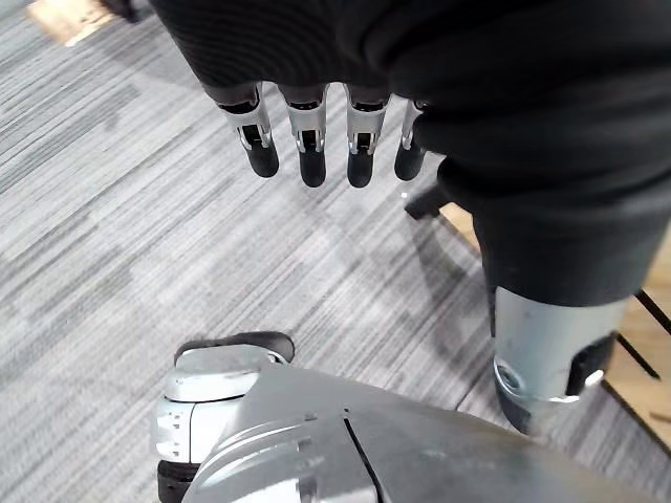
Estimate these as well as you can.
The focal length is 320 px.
depth of the grey floor at (116, 211)
(A) 291.6 centimeters
(B) 168.7 centimeters
(C) 56.5 centimeters
(D) 97.6 centimeters
-> C
How far does the camera sit from the surface at (77, 160)?
(A) 101.3 centimeters
(B) 56.7 centimeters
-> B
How far off is the surface at (582, 233) from whoever took this picture?
(A) 6.9 centimeters
(B) 3.6 centimeters
(C) 13.2 centimeters
-> A
Looking at this photo, what's the depth of the surface at (84, 296)?
(A) 53.1 centimeters
(B) 35.9 centimeters
-> A
Compare the surface at (312, 28) with the surface at (409, 233): which one is closer to the camera?
(A) the surface at (409, 233)
(B) the surface at (312, 28)
-> B
What's the camera depth reading for the surface at (31, 316)?
(A) 28.4 centimeters
(B) 51.0 centimeters
(C) 15.8 centimeters
(D) 91.6 centimeters
-> B
